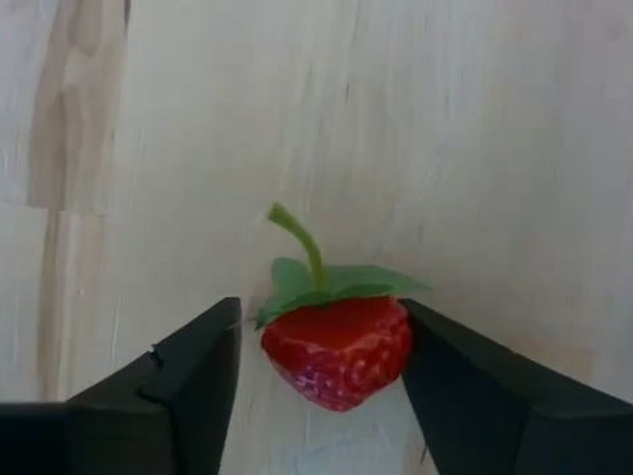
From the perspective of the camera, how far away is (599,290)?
0.388 feet

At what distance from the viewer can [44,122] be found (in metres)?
0.112

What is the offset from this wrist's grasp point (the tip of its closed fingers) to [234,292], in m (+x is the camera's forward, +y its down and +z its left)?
(0.005, -0.006, 0.023)

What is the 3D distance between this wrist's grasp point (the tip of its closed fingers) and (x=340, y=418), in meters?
0.031

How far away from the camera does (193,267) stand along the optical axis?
11.4 centimetres

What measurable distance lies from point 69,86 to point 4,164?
0.029 metres

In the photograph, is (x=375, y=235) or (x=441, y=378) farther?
(x=375, y=235)

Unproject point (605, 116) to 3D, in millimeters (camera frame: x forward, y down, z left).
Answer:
(117, -31, -75)

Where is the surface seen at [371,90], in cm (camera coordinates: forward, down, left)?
(11.5, -3.9, -1.4)

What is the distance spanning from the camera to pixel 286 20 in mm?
114

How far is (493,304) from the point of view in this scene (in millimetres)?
117

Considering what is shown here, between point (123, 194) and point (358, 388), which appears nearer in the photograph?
point (358, 388)

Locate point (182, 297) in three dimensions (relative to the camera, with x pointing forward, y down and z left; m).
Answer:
(0.114, 0.017, 0.037)

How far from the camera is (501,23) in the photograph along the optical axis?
116 mm

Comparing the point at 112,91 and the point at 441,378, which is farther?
the point at 112,91

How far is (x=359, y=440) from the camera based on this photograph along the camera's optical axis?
0.117 meters

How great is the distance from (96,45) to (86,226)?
0.050 metres

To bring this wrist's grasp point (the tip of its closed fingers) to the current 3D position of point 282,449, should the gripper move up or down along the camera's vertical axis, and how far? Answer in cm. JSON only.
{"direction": "down", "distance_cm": 3.8}

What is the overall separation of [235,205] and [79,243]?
0.045 m

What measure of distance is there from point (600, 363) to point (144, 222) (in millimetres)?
128

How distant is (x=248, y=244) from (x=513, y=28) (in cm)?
9.0

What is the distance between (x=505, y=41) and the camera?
0.380 ft

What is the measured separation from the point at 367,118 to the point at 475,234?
0.042 meters

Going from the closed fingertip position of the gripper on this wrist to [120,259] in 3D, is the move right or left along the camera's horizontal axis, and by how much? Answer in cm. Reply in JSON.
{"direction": "left", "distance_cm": 5.5}

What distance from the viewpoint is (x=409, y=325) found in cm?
9.4
